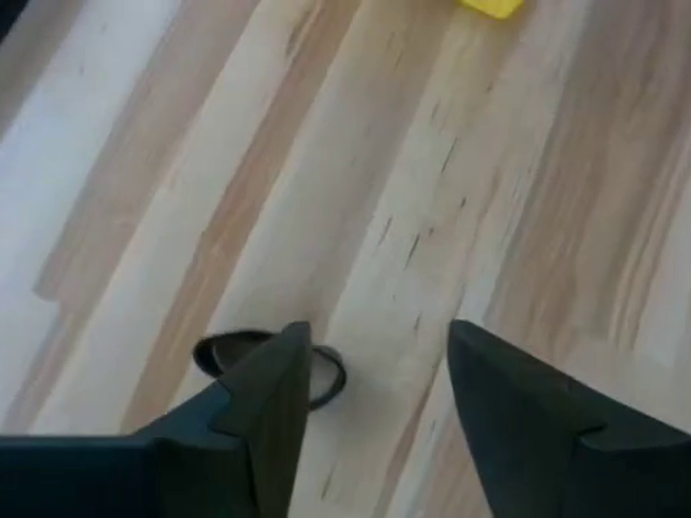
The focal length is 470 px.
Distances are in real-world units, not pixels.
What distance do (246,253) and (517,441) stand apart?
0.14 meters

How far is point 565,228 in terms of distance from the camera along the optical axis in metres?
0.19

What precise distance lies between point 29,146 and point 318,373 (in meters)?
0.15

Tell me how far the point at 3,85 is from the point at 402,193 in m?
0.18

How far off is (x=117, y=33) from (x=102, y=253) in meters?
0.10

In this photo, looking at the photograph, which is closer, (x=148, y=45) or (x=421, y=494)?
(x=421, y=494)

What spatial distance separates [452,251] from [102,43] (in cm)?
17.9

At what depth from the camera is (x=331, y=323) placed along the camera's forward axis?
0.18m

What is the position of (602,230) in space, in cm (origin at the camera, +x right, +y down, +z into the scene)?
(10.7, -1.2, 19.4)

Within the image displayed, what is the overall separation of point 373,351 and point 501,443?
0.338ft

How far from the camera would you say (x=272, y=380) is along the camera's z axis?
0.240ft

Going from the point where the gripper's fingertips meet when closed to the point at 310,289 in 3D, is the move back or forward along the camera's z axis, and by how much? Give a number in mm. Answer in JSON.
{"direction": "forward", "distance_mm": 76}

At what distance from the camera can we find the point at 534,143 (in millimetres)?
202

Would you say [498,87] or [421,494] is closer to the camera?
[421,494]

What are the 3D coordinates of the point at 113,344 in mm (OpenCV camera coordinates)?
(-90, 33, 178)

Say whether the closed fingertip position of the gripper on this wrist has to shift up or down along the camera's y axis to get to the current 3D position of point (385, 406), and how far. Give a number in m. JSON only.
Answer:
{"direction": "down", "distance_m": 0.036}

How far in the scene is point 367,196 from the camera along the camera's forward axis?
0.20m

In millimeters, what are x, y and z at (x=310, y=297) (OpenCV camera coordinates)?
(-14, 15, 185)

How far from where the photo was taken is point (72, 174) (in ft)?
0.63

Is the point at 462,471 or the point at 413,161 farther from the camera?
the point at 413,161

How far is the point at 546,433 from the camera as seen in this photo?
2.58 inches

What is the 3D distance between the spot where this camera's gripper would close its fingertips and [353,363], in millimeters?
73

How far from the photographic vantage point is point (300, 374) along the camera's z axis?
0.285ft

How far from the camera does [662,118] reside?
0.21m

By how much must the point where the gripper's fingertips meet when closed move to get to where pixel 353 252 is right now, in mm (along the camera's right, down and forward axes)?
(-6, -23, 80)
